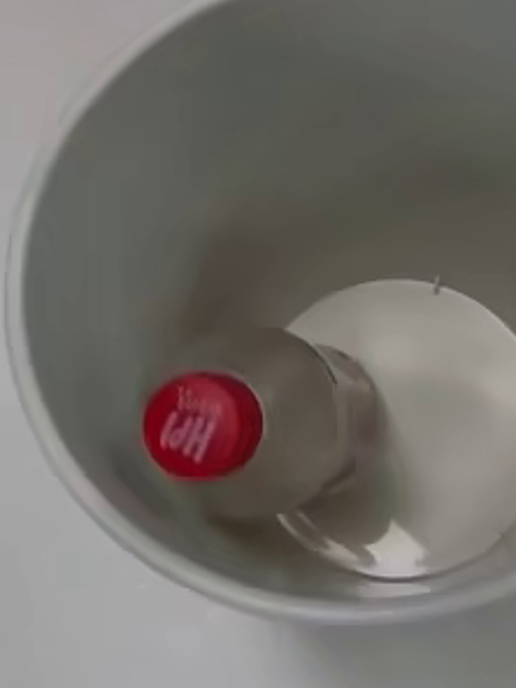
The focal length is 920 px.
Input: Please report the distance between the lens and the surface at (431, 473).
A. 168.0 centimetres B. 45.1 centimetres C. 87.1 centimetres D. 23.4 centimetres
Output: B.
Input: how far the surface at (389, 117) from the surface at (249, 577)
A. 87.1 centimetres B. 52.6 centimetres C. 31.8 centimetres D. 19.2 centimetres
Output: D.
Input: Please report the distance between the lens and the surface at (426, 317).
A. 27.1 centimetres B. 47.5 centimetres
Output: B.
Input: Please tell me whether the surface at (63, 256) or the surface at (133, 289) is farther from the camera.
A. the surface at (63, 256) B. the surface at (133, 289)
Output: B.
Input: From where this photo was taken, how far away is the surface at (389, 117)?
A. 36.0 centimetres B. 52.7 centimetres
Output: A.
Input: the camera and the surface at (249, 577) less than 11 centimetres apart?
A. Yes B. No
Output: B.
